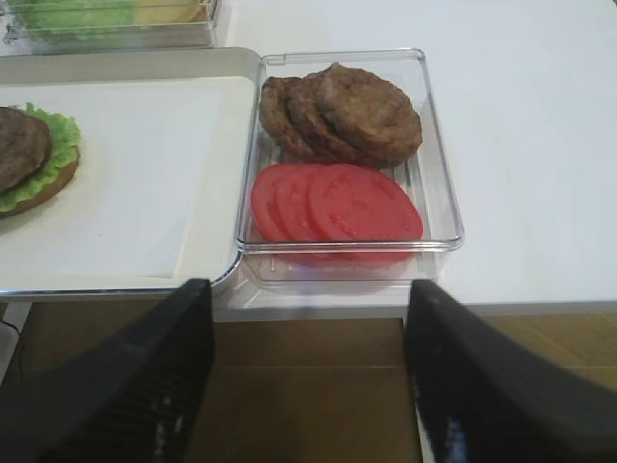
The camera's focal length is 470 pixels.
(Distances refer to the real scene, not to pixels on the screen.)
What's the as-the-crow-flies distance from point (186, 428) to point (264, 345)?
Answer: Approximately 110.8 cm
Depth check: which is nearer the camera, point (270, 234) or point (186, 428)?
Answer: Point (186, 428)
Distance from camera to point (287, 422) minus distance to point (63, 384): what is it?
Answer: Approximately 99.5 cm
